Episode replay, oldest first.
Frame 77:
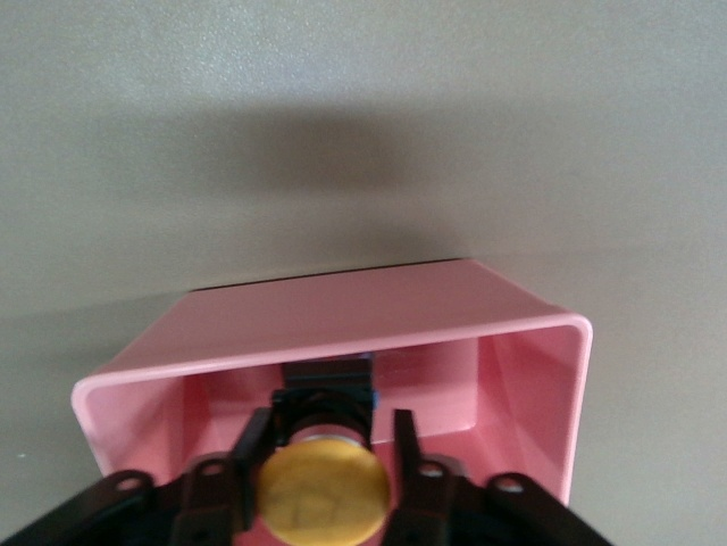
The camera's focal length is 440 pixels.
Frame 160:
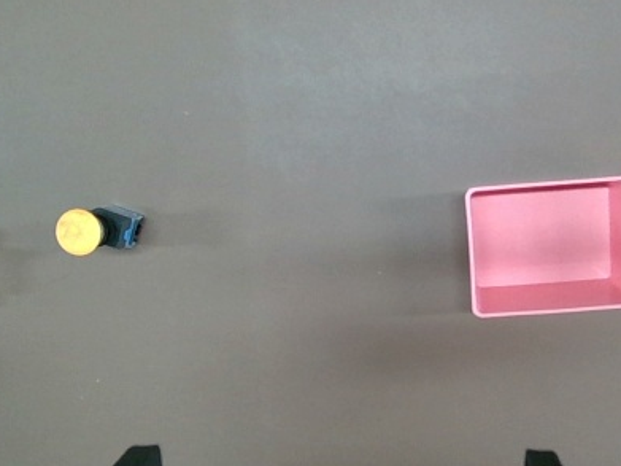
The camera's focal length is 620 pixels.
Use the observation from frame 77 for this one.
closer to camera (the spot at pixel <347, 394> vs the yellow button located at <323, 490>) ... the yellow button located at <323, 490>
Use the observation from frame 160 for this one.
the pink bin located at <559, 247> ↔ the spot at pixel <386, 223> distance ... 6.4 inches
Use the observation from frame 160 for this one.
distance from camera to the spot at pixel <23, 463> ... 26.3 inches
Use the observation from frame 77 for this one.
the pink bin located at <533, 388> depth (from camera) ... 6.3 inches
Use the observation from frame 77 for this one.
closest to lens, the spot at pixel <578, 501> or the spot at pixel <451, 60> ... the spot at pixel <451, 60>
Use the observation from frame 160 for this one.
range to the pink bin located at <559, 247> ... 21.4 inches
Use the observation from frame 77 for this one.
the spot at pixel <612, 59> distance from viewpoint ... 6.6 inches
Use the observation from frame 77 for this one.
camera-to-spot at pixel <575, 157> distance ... 7.1 inches
